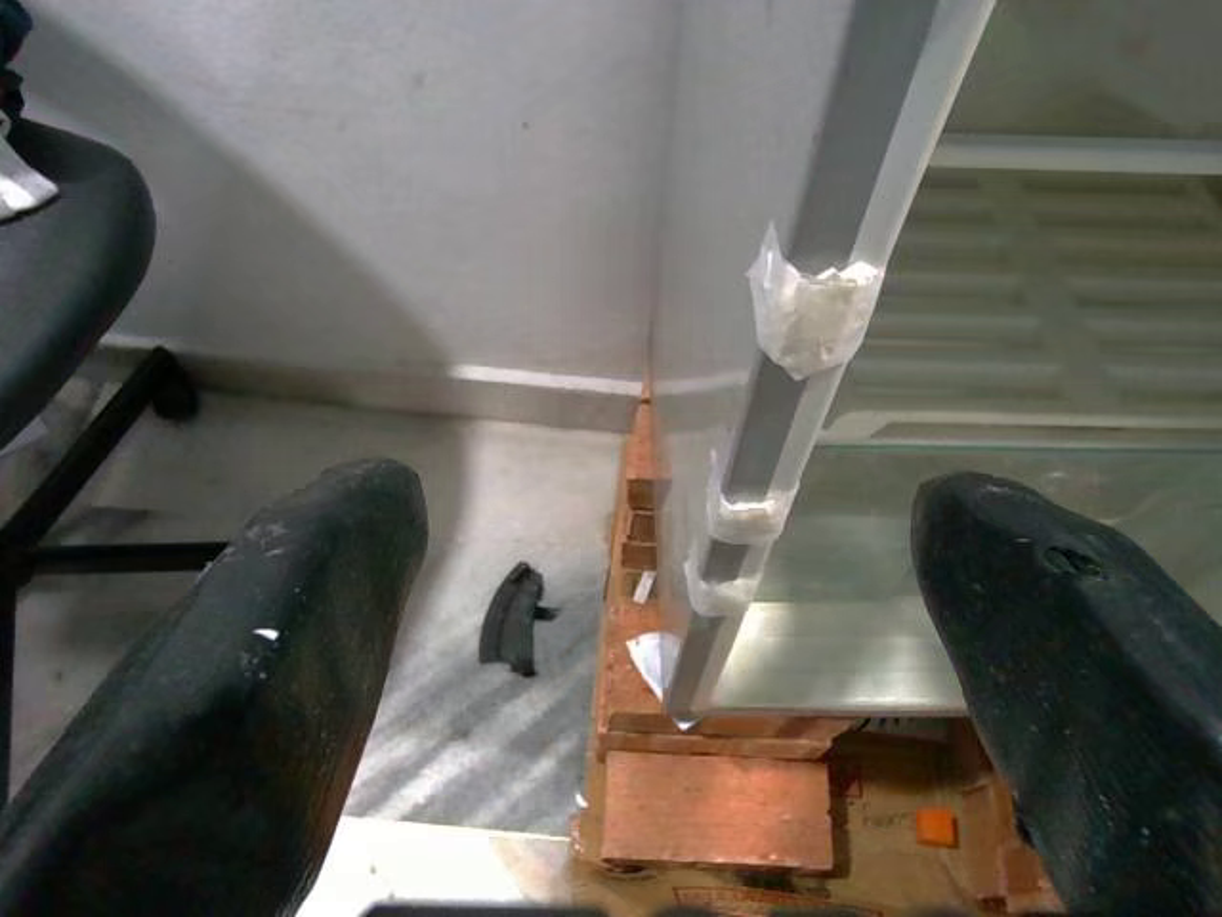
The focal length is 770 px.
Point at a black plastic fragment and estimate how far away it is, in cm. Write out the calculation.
Position in the image: (506, 639)
Endpoints: (504, 662), (536, 572)
Span in pixels = √((536 − 504)² + (662 − 572)²) = 96 px
Physical span ≈ 10.6 cm
Depth = focal length × physical span / span in pixels = 770 × 10.6 / 96 = 85.0 cm
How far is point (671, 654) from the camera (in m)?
0.536
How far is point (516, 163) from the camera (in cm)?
71.1
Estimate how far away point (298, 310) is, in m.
0.874
